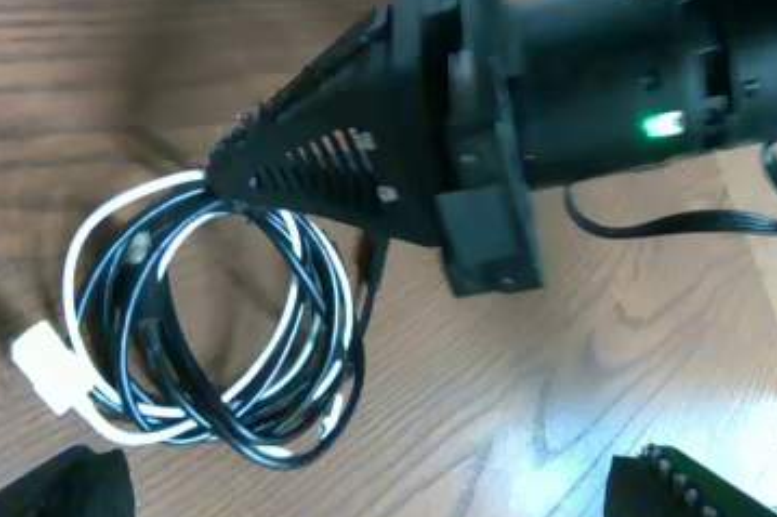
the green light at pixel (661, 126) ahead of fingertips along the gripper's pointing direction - 11.1 centimetres
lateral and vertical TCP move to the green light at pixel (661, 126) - 7.7 centimetres right and 1.7 centimetres up
